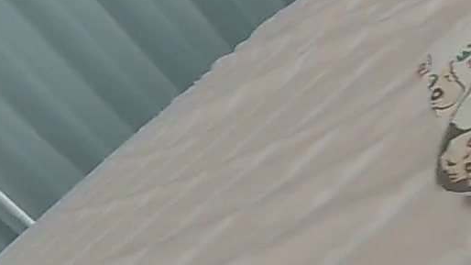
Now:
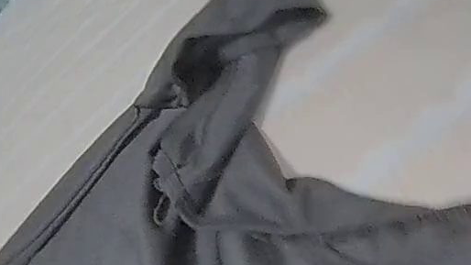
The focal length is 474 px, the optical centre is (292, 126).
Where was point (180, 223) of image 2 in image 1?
out of view
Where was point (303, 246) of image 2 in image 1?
out of view
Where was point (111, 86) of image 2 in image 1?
out of view
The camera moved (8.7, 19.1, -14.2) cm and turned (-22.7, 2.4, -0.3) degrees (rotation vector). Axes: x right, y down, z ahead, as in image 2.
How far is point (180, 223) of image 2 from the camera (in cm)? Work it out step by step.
Same point in image 1: out of view, so can't triangulate
Depth by eye ~ 26.3 cm
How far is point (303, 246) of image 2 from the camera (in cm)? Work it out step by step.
Same point in image 1: out of view, so can't triangulate
Depth by eye ~ 20.9 cm
